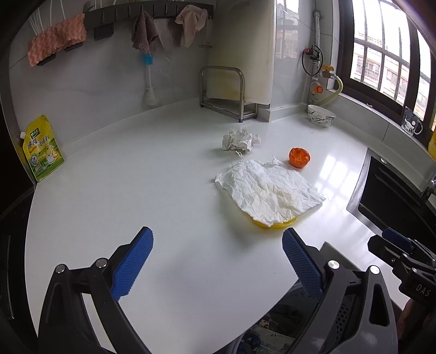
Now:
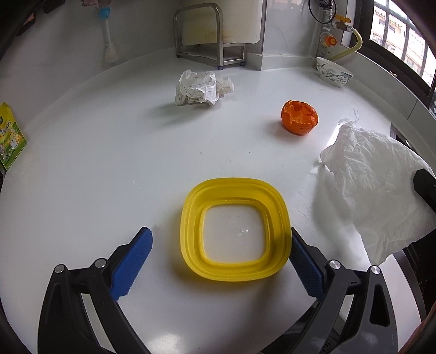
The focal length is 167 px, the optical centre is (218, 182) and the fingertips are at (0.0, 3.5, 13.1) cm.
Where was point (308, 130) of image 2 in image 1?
[305, 164]
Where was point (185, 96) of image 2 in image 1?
[231, 145]
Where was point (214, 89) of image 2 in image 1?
[250, 142]
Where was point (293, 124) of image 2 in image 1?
[296, 162]
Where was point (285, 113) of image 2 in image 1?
[292, 156]
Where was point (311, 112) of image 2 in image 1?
[306, 153]
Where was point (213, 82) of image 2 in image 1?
[251, 137]
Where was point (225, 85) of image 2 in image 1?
[255, 138]
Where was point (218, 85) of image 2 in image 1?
[252, 139]
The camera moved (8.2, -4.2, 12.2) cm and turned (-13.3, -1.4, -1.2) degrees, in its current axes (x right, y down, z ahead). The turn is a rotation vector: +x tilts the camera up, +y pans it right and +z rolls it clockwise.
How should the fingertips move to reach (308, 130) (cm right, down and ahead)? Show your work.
Same point in image 1: (305, 164)
Lens distortion: too large to triangulate
Depth ≈ 17.0 cm
Right of the camera ≈ 10.7 cm
Down from the camera ≈ -6.2 cm
From the fingertips = (right, down, depth) - fingertips = (10.7, -6.2, 17.0) - (0.0, 3.5, 13.1) = (10.7, -9.7, 3.9) cm
If I closed now, would that point be between the fingertips? no
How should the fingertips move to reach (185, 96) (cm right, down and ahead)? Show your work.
Same point in image 1: (231, 145)
Lens distortion: too large to triangulate
Depth ≈ 20.2 cm
Right of the camera ≈ -4.4 cm
Down from the camera ≈ -11.6 cm
From the fingertips = (right, down, depth) - fingertips = (-4.4, -11.6, 20.2) - (0.0, 3.5, 13.1) = (-4.4, -15.1, 7.1) cm
If I closed now, would that point be between the fingertips? no
